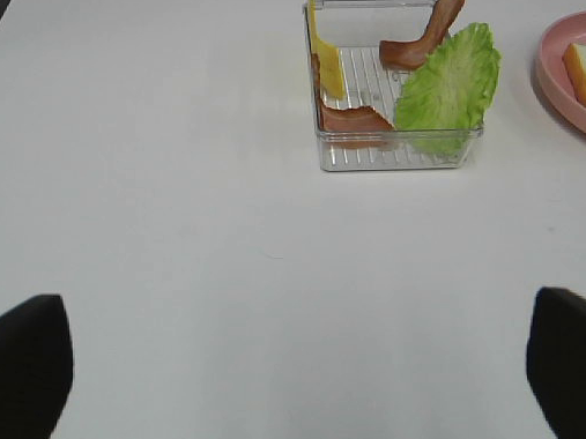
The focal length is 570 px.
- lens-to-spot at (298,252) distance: 16.8 inches.
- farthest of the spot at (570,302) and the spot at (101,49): The spot at (101,49).
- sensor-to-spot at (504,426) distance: 13.9 inches.
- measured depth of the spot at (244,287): 16.0 inches.
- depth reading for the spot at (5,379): 3.8 inches.
